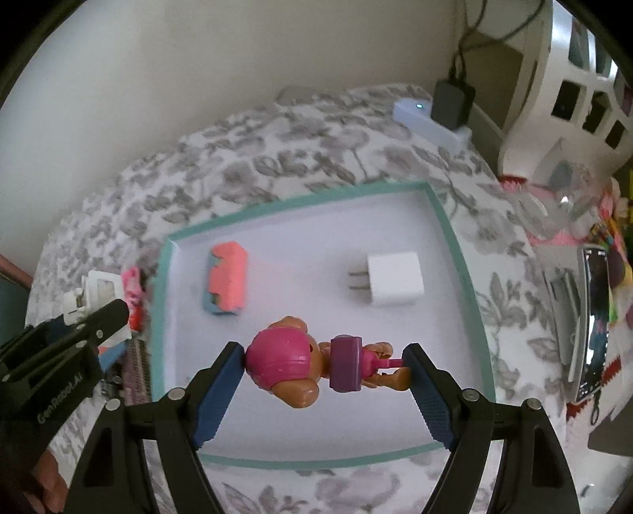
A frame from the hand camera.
The real-world distance between the spot at column 403, row 371 and the spot at column 259, row 80 is approximately 0.518 metres.
Measured point to point, the spot at column 240, row 361 and the spot at column 148, row 288 are 0.242 metres apart.
The distance between the lens and the spot at column 240, row 361 is 0.100 metres.
The range from the camera to the spot at column 403, row 371 is 0.096 metres.
In this photo, of the spot at column 490, row 267 and the spot at column 259, row 80, the one closer to the camera is the spot at column 490, row 267.
Going straight from the spot at column 289, row 104 to the spot at column 169, row 180 covers 0.251 metres.
The image puts the spot at column 289, row 104 at a depth of 0.358 metres.
